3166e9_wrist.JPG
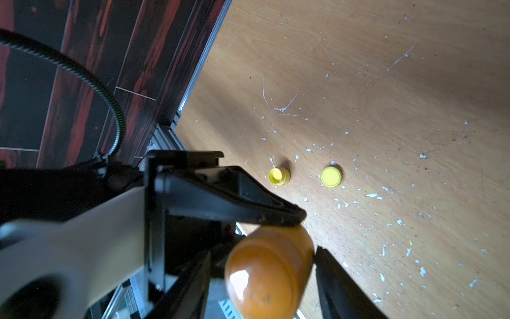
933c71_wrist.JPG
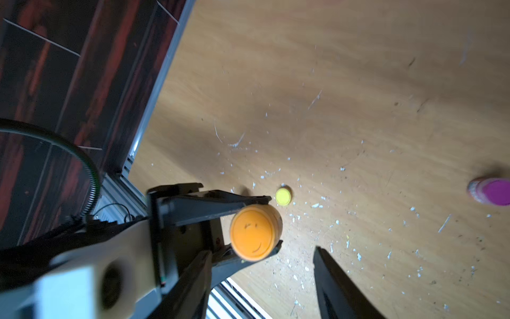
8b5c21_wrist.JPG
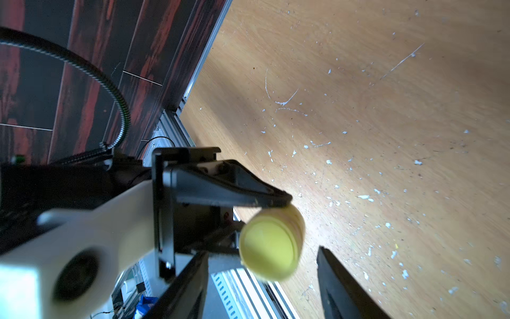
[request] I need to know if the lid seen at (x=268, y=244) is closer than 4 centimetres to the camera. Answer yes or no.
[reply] No
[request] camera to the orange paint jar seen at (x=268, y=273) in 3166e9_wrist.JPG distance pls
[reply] Roughly 7.1 centimetres
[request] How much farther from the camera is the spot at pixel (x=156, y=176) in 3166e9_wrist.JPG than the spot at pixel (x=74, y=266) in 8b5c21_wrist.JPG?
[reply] 4.0 centimetres
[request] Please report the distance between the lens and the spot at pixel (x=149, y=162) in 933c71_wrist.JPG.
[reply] Roughly 54.0 centimetres
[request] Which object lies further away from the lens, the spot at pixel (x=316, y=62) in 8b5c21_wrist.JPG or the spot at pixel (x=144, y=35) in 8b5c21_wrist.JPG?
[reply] The spot at pixel (x=144, y=35) in 8b5c21_wrist.JPG
